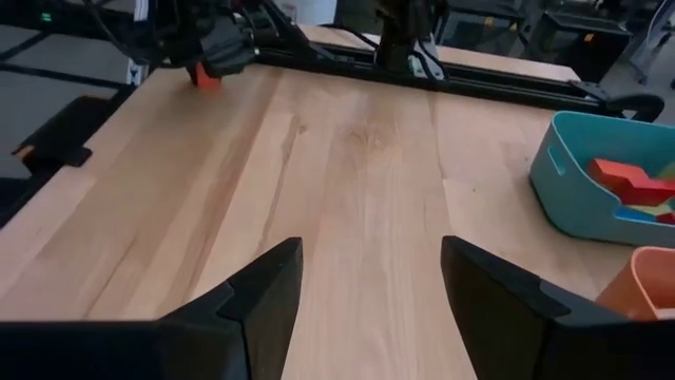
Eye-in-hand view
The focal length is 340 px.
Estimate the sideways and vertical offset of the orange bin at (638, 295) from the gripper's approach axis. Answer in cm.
20.7 right, then 10.1 down
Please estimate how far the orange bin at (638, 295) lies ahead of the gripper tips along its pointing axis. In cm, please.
10.9
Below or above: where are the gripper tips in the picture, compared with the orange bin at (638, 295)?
above
